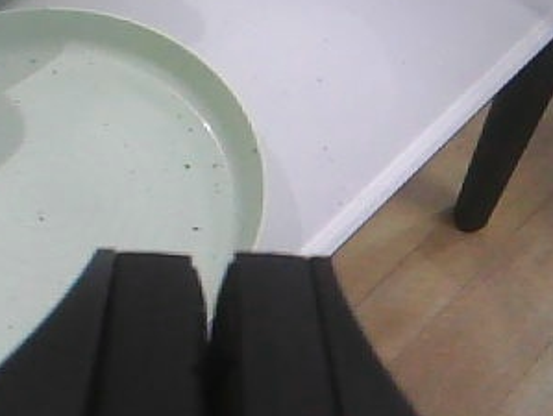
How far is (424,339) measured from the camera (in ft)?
4.100

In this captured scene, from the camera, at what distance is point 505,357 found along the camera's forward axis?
125.4 cm

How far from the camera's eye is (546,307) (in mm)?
1301

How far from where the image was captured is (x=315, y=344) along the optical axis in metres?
0.095

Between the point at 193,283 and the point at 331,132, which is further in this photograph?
the point at 331,132

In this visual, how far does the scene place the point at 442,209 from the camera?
1.351m

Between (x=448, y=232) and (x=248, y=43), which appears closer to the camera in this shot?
(x=248, y=43)

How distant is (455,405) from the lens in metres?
1.211

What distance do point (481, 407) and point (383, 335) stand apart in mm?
148

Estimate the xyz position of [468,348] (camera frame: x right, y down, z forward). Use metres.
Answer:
(0.253, 0.183, 1.251)

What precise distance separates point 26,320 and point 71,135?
88 millimetres

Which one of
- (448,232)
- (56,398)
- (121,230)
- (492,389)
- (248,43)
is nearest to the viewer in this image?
(56,398)

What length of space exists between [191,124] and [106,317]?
312 mm

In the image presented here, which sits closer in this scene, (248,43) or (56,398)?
(56,398)

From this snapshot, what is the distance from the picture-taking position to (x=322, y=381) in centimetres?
8.8

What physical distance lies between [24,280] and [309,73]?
0.169 metres

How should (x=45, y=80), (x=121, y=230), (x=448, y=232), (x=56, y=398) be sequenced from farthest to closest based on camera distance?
(x=448, y=232) → (x=45, y=80) → (x=121, y=230) → (x=56, y=398)

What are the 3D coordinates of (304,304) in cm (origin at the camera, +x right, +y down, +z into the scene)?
(0.3, 1.1, 10.3)

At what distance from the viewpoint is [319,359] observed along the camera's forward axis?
9.2cm

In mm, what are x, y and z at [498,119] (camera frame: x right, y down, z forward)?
(264, -107, 1099)

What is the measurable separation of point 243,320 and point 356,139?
330 mm

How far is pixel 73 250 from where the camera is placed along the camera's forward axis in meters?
0.368

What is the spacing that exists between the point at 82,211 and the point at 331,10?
17.3cm
